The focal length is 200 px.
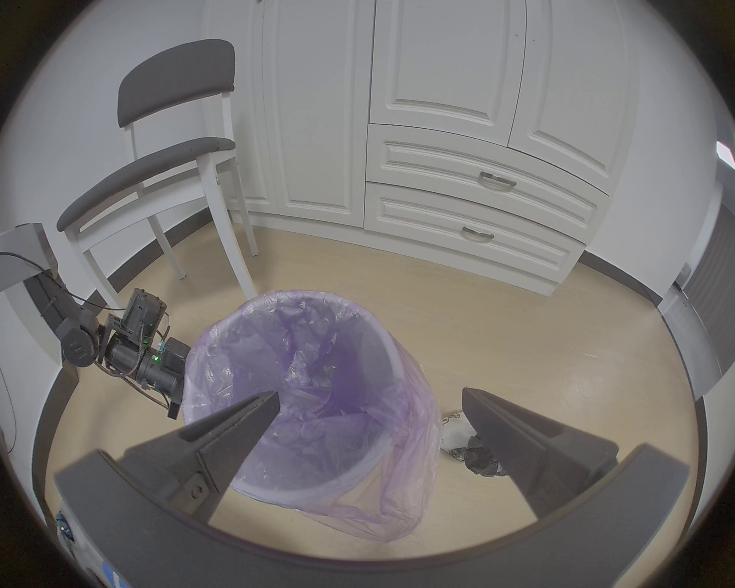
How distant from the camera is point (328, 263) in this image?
0.707m

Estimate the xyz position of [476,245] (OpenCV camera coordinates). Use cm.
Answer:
(37.2, -16.7, 61.7)

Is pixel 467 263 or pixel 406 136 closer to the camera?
pixel 406 136

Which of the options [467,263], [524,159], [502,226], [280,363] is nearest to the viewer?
[280,363]

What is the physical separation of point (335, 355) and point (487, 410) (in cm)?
21.9

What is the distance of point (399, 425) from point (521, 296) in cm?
74.2

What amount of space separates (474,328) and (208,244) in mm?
1167

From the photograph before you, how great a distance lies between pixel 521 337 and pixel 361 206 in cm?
67.6

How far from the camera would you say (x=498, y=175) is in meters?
0.441

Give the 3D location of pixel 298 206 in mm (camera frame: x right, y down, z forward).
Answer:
(-283, -363, 754)

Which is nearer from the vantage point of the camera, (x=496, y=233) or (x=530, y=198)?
(x=530, y=198)

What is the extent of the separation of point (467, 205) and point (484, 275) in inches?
11.16

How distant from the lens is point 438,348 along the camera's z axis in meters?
0.475

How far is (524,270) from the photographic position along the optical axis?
59.7cm

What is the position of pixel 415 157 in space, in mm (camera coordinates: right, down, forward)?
(141, -397, 497)

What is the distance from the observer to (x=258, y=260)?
70.5 centimetres

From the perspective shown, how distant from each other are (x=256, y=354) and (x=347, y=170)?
0.613 m

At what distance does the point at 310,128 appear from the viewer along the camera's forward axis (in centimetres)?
52.3

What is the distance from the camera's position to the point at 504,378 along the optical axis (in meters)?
0.408

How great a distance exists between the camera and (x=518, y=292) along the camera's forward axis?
63.8 centimetres

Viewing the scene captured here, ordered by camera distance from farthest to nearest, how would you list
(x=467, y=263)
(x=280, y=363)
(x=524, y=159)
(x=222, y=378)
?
1. (x=467, y=263)
2. (x=524, y=159)
3. (x=280, y=363)
4. (x=222, y=378)

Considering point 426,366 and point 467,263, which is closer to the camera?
point 426,366

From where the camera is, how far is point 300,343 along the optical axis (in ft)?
0.916
